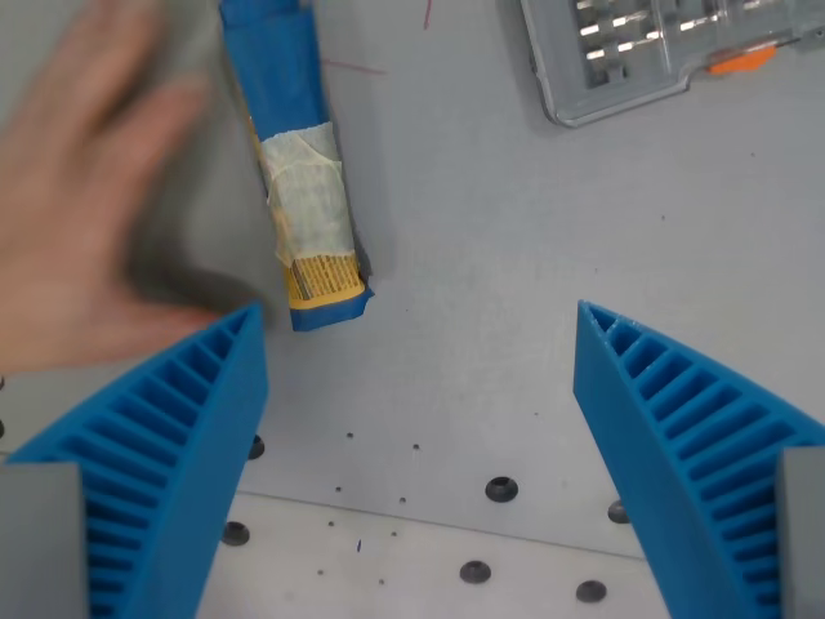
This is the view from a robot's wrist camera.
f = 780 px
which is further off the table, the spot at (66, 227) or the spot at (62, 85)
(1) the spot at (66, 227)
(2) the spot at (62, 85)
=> 1
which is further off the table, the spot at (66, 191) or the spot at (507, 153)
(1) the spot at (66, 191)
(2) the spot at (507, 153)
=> 1
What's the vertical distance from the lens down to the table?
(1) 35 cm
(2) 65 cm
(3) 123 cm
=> 1
